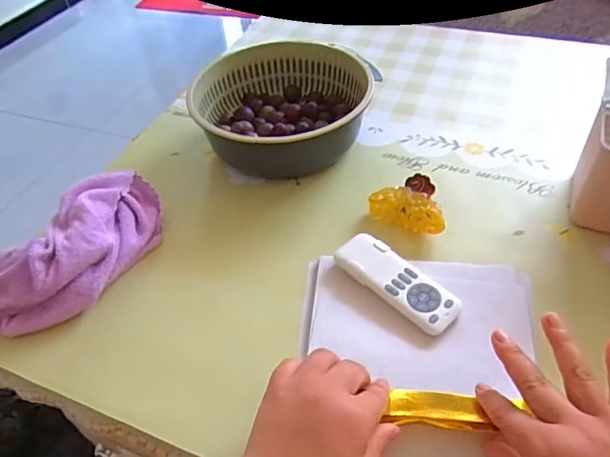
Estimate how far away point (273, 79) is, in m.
0.598
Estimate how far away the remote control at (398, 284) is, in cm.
46.1
